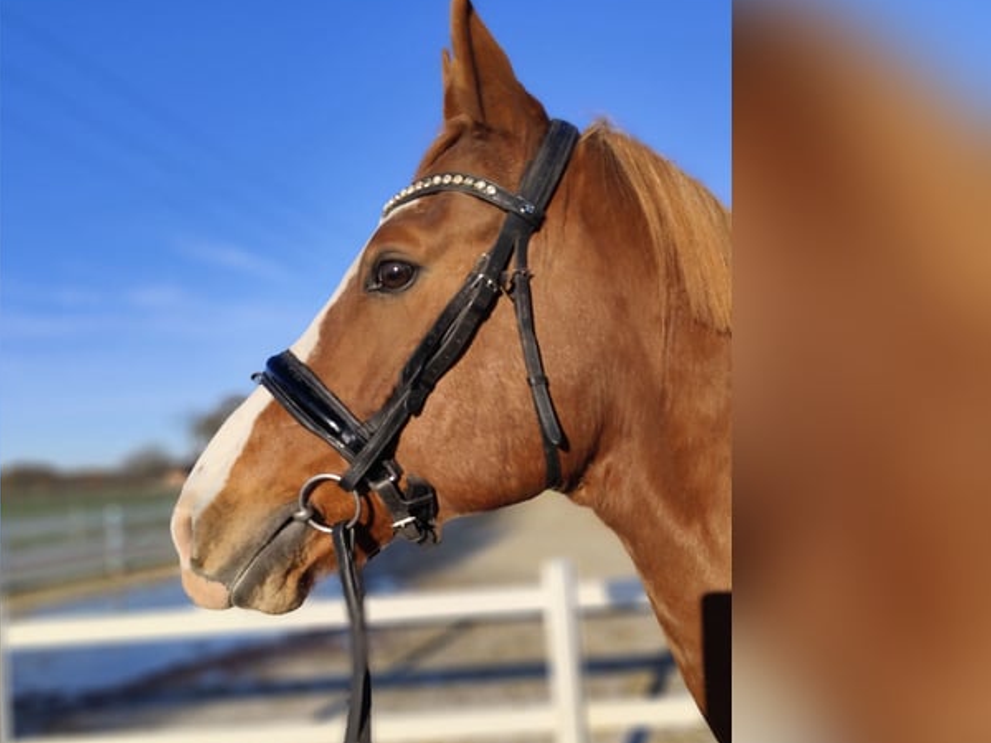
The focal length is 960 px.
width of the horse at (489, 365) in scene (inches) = 27.6
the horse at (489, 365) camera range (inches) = 44.0
